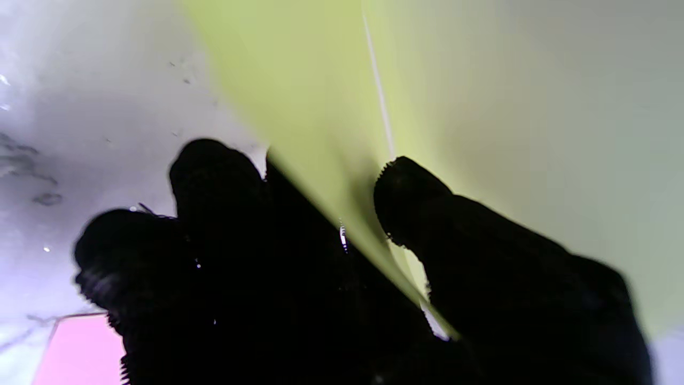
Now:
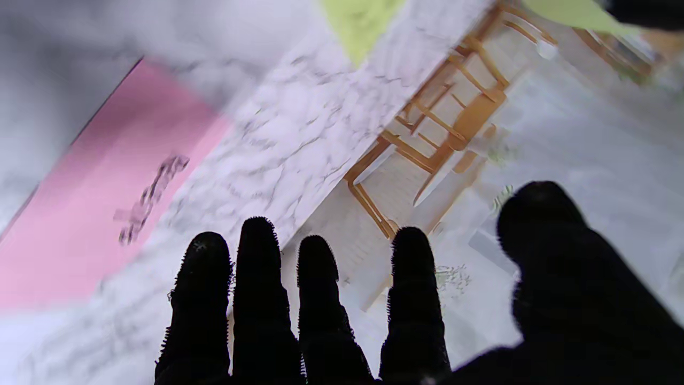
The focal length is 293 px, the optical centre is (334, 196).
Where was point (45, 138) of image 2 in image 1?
out of view
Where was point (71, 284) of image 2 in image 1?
out of view
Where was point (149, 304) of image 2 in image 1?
out of view
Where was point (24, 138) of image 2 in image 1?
out of view
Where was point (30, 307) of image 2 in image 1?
out of view
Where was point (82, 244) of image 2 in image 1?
out of view
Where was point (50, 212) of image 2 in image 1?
out of view
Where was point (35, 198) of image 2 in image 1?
out of view
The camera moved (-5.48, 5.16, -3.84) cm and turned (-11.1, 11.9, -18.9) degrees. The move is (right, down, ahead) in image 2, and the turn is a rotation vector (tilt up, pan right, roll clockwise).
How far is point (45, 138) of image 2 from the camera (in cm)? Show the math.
Same point in image 1: out of view, so can't triangulate
Depth: about 12.5 cm
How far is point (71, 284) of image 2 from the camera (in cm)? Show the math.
Same point in image 1: out of view, so can't triangulate
Depth: about 18.9 cm
